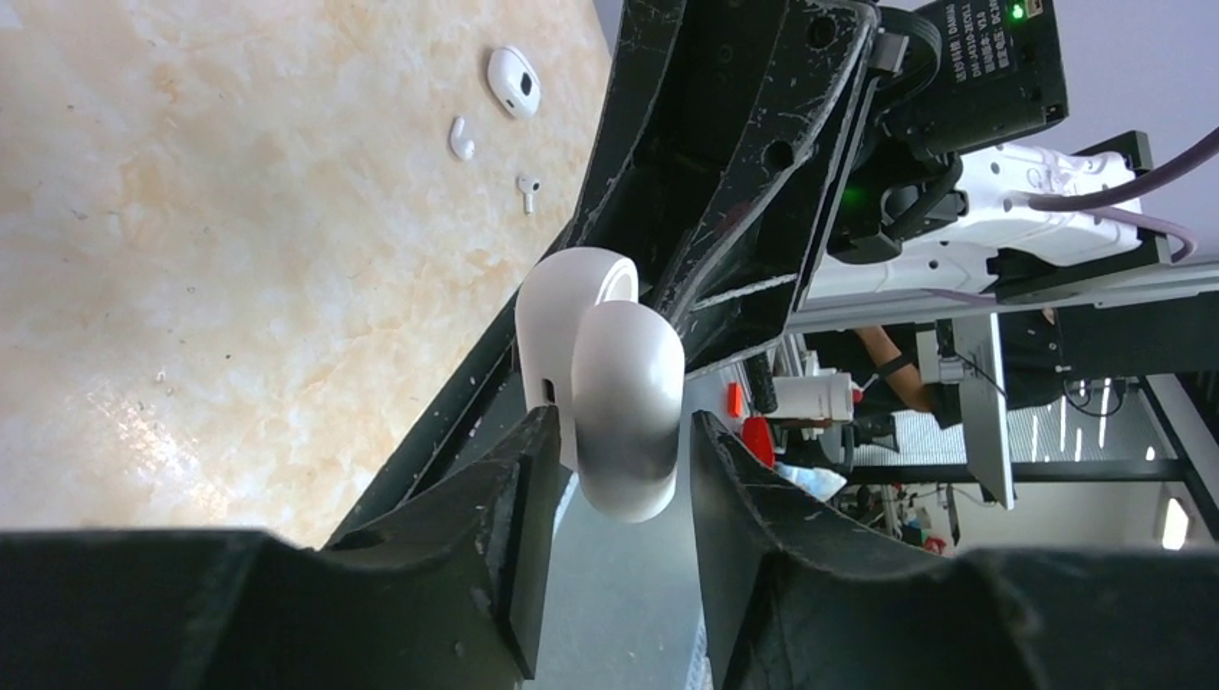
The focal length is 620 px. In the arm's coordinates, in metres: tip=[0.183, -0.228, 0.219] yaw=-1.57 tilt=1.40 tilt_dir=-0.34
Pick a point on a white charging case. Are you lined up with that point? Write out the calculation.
White charging case: at (513, 82)
Going straight down, the gripper lands at: (145, 470)
Offset right in the picture ~ 0.180 m
Offset up in the picture ~ 0.316 m
Picture right, in the arm's axes = (cos(yaw), sin(yaw)) = (cos(-1.57), sin(-1.57)) = (0.001, -1.000)
Picture up, in the arm's axes = (-sin(yaw), cos(yaw)) = (1.000, 0.001)
Move = offset right * picture right + offset up * picture up = 0.180 * (0.001, -1.000) + 0.316 * (1.000, 0.001) = (0.316, -0.180) m
Goal = tip + move = (0.183, -0.228) + (0.316, -0.180) = (0.499, -0.408) m
Length of the move = sqrt(0.316**2 + (-0.180)**2) = 0.364 m
Lined up (within 0.02 m)? 0.364 >= 0.02, so no
